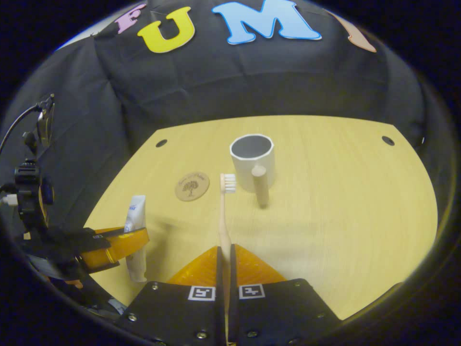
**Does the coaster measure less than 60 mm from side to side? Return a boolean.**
False

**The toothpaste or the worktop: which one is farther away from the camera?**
worktop

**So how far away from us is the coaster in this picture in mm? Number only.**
351

